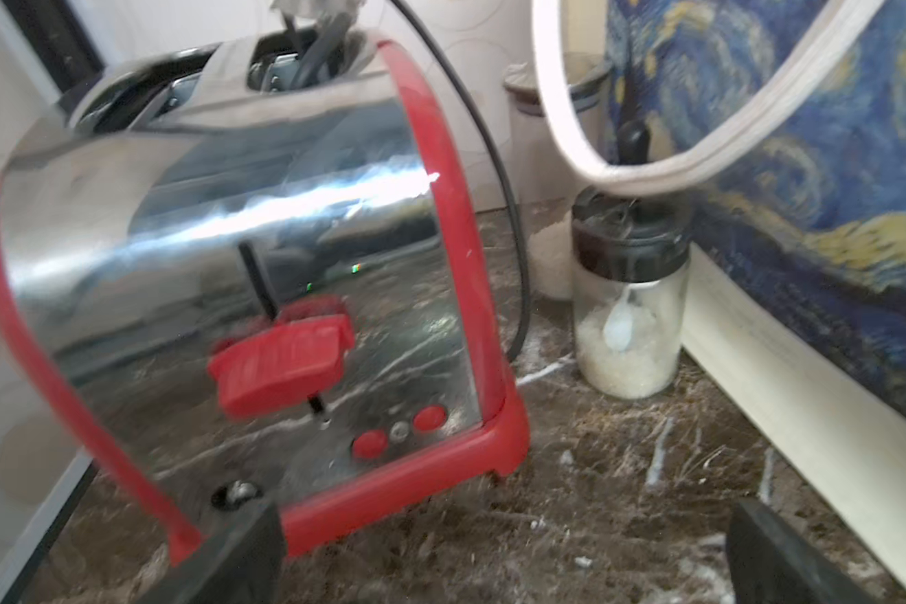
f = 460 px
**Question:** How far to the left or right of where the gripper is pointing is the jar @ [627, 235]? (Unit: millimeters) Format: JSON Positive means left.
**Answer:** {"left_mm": -58}

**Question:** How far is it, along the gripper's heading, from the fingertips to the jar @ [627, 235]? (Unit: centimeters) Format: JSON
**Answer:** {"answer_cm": 13.9}

